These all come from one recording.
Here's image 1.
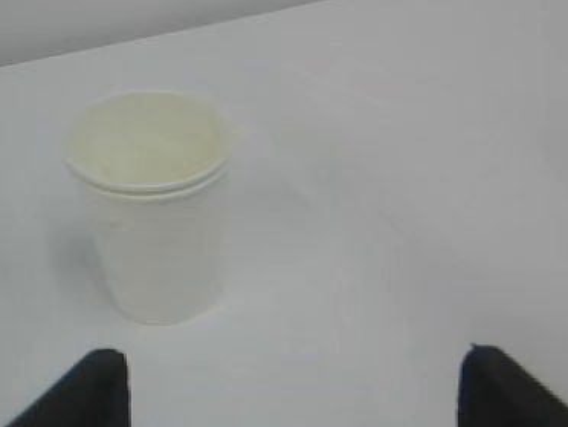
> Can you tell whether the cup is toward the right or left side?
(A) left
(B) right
A
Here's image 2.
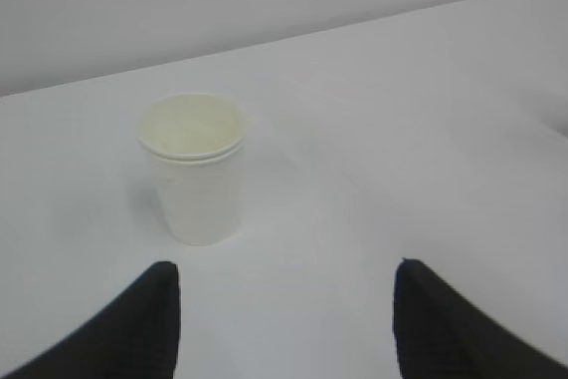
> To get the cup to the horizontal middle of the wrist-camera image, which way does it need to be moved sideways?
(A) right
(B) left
A
